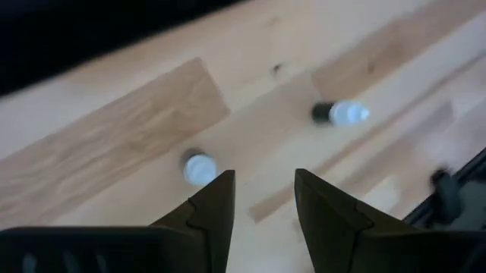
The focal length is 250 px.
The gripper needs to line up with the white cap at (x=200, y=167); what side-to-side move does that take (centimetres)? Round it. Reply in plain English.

4 cm left, more or less.

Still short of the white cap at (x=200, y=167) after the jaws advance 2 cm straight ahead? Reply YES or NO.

YES

